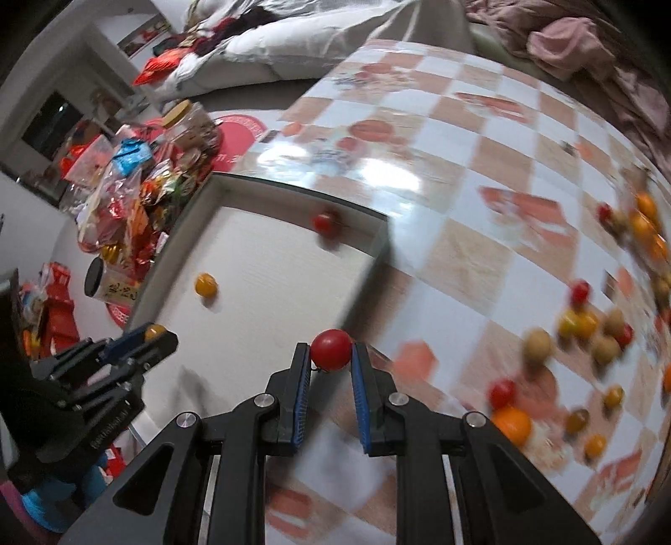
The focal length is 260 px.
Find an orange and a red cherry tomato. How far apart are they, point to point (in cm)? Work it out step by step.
Orange: at (513, 422), depth ≈ 11.6 cm
Red cherry tomato: at (331, 347), depth ≈ 11.6 cm
Offset in the image plane ≈ 13.1 cm
Depth offset = 11.6 − 11.6 = 0.0 cm
Distance = √(offset in the image plane² + depth offset²) = √(13.1² + 0.0²) = 13.1 cm
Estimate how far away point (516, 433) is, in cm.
11.1
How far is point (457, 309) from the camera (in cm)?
17.7
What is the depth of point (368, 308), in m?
0.20
